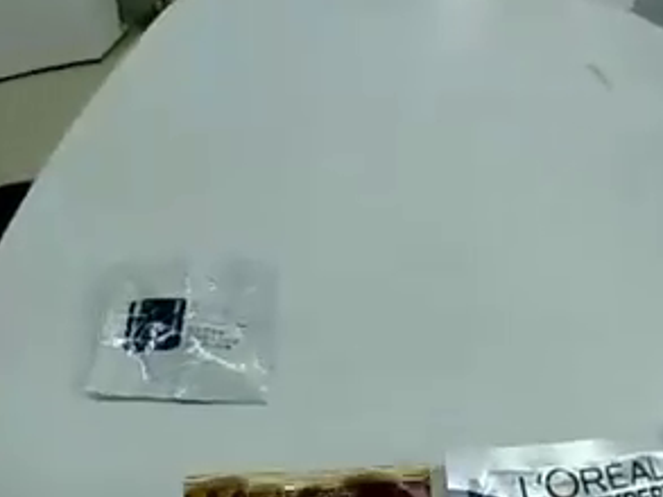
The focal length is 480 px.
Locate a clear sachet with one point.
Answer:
(184, 333)

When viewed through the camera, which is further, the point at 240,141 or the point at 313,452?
the point at 240,141

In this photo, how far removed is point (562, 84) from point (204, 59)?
0.297 m

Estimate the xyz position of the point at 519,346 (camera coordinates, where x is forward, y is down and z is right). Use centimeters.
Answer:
(17.0, 3.5, 7.2)

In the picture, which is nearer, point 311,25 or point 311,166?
point 311,166

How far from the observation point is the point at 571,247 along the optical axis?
214mm

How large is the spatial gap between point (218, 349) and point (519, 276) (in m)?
0.129

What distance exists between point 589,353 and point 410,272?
82 mm

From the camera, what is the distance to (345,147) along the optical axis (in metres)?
0.255

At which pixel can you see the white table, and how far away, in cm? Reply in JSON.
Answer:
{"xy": [419, 163], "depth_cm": 24.9}

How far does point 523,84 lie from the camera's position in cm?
35.4

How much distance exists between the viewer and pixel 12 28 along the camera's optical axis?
6.200 feet

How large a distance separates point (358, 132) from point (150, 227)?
128 millimetres

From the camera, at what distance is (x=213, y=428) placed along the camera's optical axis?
0.458 feet

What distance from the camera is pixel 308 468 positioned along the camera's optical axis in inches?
5.20

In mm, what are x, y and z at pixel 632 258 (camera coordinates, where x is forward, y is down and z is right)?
(215, -3, 157)

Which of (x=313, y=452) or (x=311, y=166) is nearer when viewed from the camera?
(x=313, y=452)

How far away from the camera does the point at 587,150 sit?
0.952 ft

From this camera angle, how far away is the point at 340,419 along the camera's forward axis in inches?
5.70
